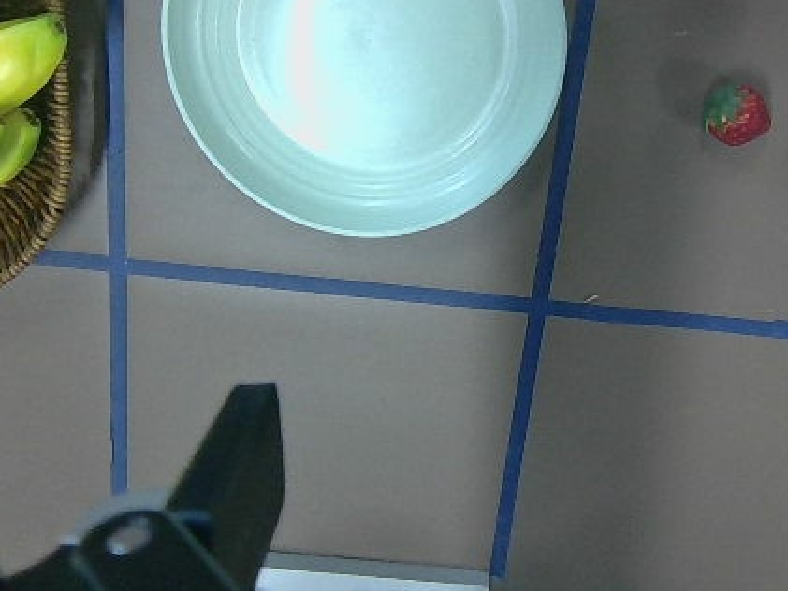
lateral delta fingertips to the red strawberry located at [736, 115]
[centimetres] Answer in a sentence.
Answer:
To line the gripper up with the red strawberry located at [736, 115], it needs to move 11.1cm right.
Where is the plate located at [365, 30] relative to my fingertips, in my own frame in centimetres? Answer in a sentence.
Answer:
Relative to the jaws and in their own frame, the plate located at [365, 30] is 7.5cm left, 5.7cm up and 30.0cm forward.
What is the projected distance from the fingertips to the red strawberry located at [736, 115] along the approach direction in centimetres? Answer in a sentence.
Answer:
The along-axis distance from the fingertips to the red strawberry located at [736, 115] works out to 29.1cm.
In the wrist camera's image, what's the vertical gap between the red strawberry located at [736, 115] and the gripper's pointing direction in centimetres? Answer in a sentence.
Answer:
In the wrist view, the vertical jog that puts the tool tip in line with the red strawberry located at [736, 115] is 1.6cm up.
